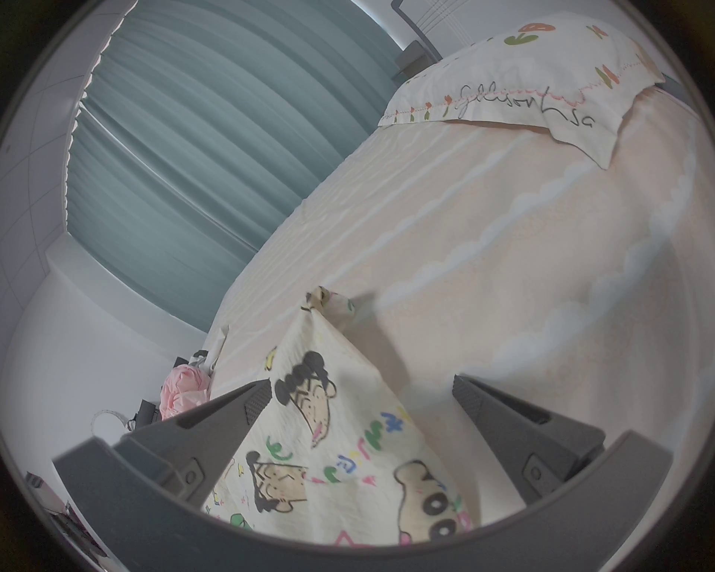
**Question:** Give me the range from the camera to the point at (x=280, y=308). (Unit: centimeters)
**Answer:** Roughly 30.4 cm.

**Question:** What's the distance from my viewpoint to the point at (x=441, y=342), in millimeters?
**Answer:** Estimated at 101 mm.

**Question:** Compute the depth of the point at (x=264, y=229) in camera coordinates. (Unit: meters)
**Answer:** I'd estimate 1.296 m.

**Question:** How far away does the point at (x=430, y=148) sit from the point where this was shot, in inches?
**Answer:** The point at (x=430, y=148) sits about 9.6 in away.

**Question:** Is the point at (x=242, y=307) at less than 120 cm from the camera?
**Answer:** Yes.

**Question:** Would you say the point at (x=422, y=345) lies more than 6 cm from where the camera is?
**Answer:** Yes.

